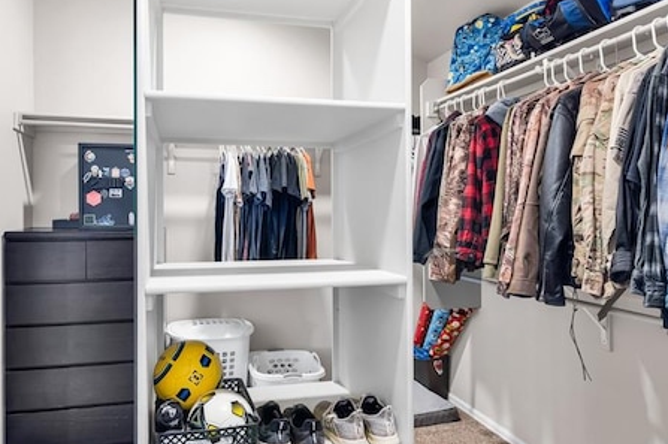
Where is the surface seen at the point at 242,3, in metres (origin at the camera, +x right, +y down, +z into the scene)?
(-0.29, -0.68, 1.37)

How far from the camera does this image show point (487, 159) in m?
1.82

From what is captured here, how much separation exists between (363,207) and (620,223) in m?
0.65

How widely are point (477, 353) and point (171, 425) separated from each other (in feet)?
7.45

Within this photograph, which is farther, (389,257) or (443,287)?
(443,287)

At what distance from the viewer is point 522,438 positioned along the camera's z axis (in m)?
2.55

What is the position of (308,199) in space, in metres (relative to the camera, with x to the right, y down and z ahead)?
(-0.17, -0.14, 2.86)

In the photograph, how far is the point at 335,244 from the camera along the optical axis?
1.60 metres

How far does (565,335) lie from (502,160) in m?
1.03

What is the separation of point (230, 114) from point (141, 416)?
714mm

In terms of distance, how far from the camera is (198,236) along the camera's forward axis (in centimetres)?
300

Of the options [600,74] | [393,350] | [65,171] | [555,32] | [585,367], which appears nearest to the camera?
[393,350]

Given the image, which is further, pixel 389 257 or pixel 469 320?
pixel 469 320

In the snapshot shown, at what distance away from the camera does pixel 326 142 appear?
5.05ft

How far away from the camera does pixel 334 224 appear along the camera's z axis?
162 centimetres

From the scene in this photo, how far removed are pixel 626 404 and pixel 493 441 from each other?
85cm

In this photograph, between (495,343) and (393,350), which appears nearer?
(393,350)

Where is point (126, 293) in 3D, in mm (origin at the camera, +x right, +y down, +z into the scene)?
(-1099, 376, 2335)

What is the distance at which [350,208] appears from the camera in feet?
5.01

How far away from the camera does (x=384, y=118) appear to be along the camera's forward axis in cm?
120

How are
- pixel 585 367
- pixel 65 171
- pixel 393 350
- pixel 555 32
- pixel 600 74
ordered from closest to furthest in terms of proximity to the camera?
pixel 393 350, pixel 600 74, pixel 555 32, pixel 585 367, pixel 65 171

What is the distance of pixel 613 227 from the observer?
1277 millimetres

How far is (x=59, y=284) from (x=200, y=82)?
1.57 m
